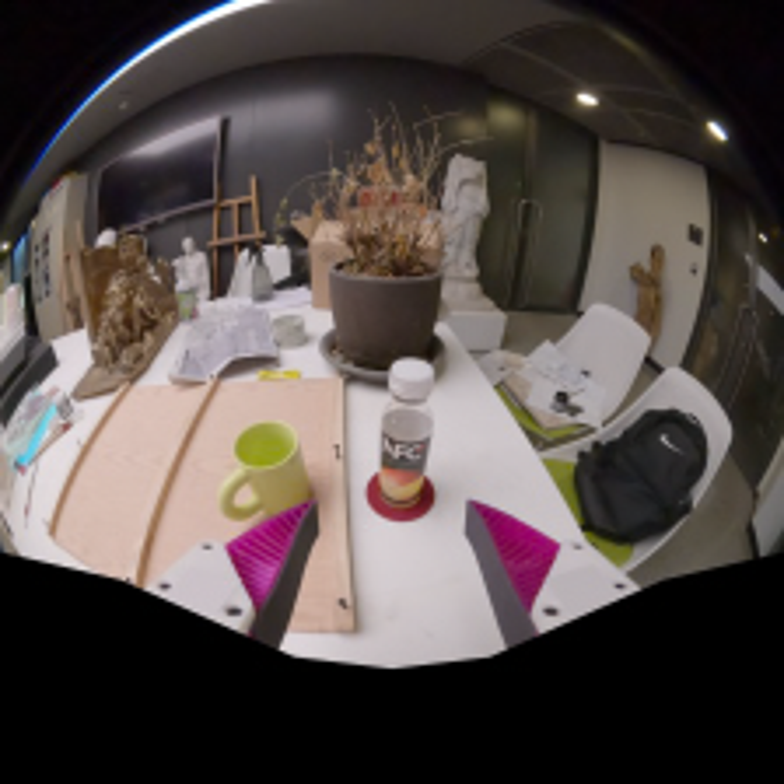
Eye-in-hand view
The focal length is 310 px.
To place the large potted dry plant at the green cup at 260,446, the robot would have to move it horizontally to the left in the image.
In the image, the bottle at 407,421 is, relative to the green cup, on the right.
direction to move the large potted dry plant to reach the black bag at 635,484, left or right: right
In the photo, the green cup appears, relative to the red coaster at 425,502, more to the left.
